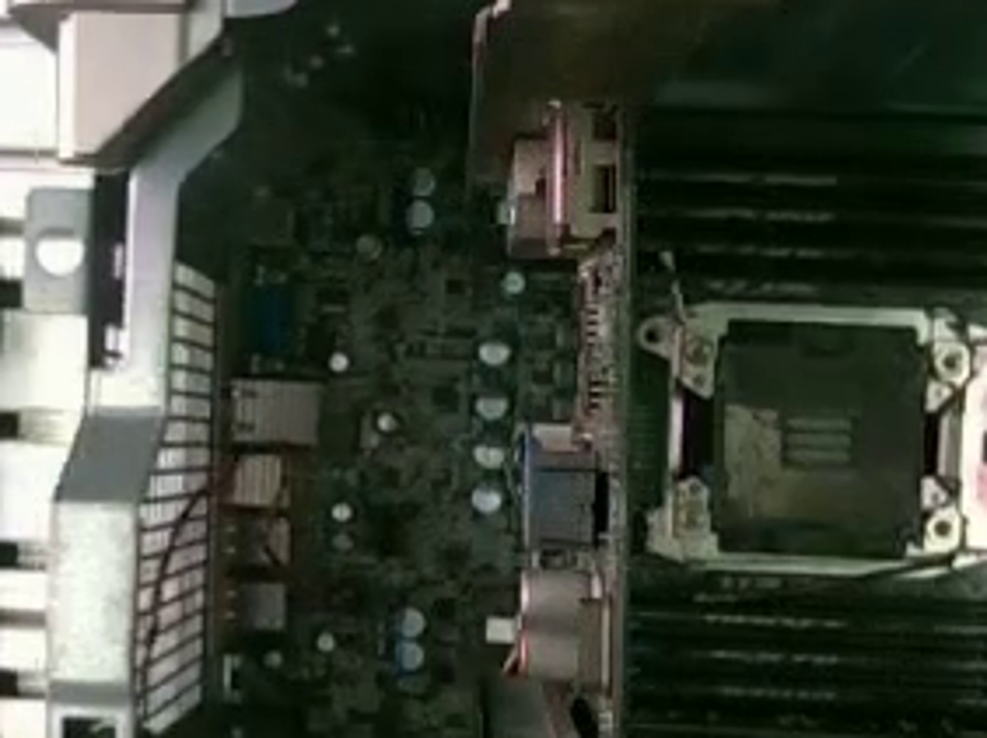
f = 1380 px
the CPU socket physical width (centimetres) ... 8
